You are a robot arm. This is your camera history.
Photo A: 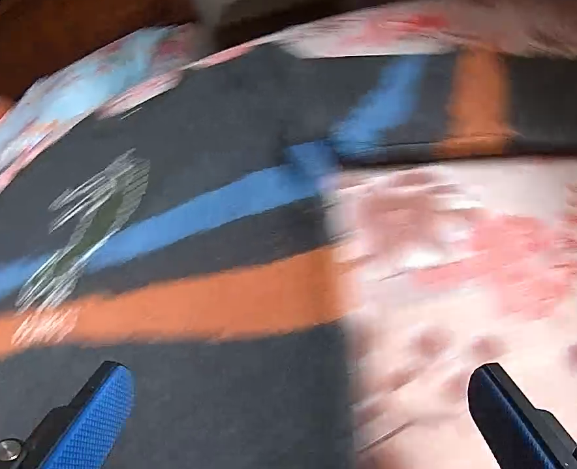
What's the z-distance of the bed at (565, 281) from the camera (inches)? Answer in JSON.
{"estimate_in": 5.7}
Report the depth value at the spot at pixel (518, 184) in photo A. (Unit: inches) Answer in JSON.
{"estimate_in": 7.4}
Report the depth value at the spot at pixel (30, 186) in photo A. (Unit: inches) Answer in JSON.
{"estimate_in": 14.9}
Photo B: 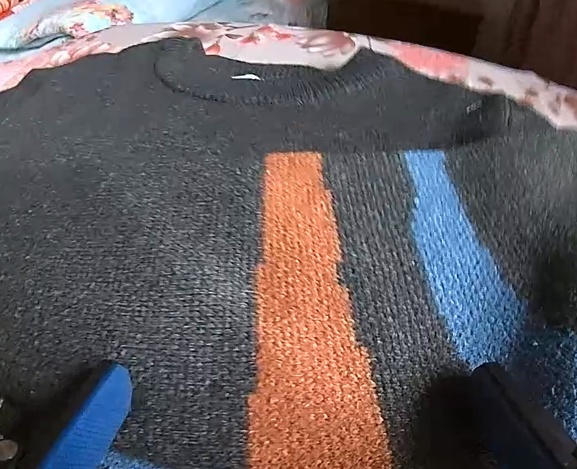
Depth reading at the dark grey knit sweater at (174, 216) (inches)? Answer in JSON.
{"estimate_in": 5.6}
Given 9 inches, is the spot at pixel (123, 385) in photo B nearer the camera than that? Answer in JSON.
{"estimate": true}
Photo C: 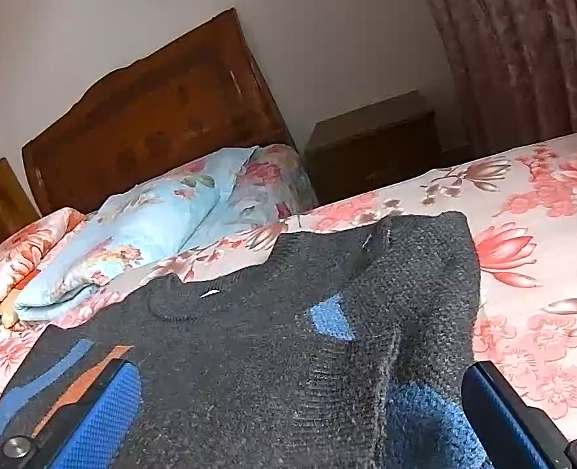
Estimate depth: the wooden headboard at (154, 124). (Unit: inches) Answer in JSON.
{"estimate_in": 67.0}
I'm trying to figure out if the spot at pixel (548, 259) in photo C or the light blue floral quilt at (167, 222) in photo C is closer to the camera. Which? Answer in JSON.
{"estimate": "spot at pixel (548, 259) in photo C"}
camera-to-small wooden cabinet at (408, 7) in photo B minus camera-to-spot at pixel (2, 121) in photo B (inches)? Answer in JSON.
{"estimate_in": 34.2}
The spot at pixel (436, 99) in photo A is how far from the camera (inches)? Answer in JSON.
{"estimate_in": 9.4}
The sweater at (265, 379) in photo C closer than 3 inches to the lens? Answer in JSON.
{"estimate": false}
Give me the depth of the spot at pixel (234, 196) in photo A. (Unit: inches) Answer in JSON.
{"estimate_in": 9.3}
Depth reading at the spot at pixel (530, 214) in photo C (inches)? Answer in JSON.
{"estimate_in": 9.7}
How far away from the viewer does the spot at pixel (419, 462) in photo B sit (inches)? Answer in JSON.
{"estimate_in": 3.5}
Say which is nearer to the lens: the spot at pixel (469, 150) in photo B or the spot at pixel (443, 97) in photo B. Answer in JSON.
{"estimate": "spot at pixel (469, 150) in photo B"}
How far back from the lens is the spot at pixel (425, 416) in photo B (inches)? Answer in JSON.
{"estimate_in": 3.8}
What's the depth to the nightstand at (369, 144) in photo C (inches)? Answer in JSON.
{"estimate_in": 53.1}
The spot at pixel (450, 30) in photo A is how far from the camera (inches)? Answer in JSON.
{"estimate_in": 12.9}
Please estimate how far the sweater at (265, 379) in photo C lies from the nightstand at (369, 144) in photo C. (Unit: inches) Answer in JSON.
{"estimate_in": 49.2}
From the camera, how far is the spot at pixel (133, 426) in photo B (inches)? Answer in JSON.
{"estimate_in": 3.9}
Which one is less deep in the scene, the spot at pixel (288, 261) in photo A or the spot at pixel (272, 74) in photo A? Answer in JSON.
{"estimate": "spot at pixel (288, 261) in photo A"}
